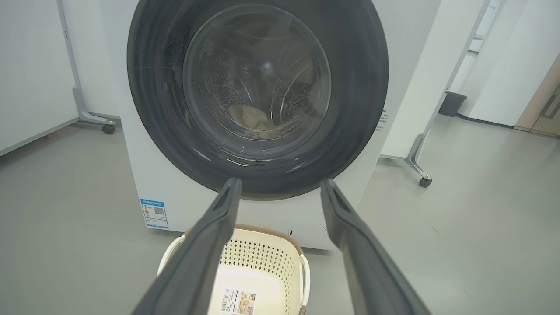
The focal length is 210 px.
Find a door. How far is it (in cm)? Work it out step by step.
Location: (144, 88)
Edge pixels: (133, 99), (384, 99)
Size in pixels = 384 - 133 = 251 px
Real size ≈ 47.5 cm
Depth = focal length · real size / size in pixels = 210 · 47.5 / 251 = 39.7 cm
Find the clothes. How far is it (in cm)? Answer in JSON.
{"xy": [251, 118], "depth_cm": 49.6}
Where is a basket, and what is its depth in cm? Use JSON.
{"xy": [262, 258], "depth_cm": 56.6}
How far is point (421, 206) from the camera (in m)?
0.970
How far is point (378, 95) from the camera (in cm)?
38.5
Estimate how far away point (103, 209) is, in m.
0.707
